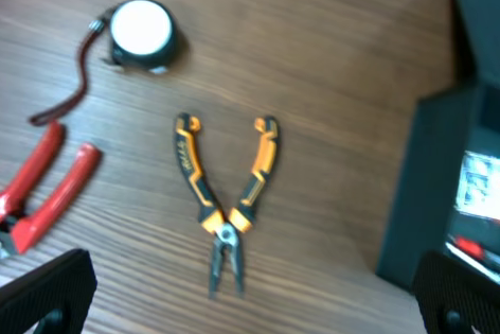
Operator: pointing at the small black-and-white tape measure located at (143, 34): required horizontal and vertical move
Reply in plain English.
Robot: Needs 3.6 inches to the left and 1.2 inches up to point at the small black-and-white tape measure located at (143, 34).
Operator: How far does the TCP still need to travel forward to reach the level of the small black-and-white tape measure located at (143, 34)? Tell me briefly.
Robot: Close to 8.5 inches.
Operator: I need to line up with the orange-and-black pliers located at (226, 235). How far sideways? Answer in a sentence.
Robot: It's 1.0 inches to the left.
Operator: What's the forward offset of the orange-and-black pliers located at (226, 235) from the fingertips along the tool axis? Tell me briefly.
Robot: 6.1 inches or so.
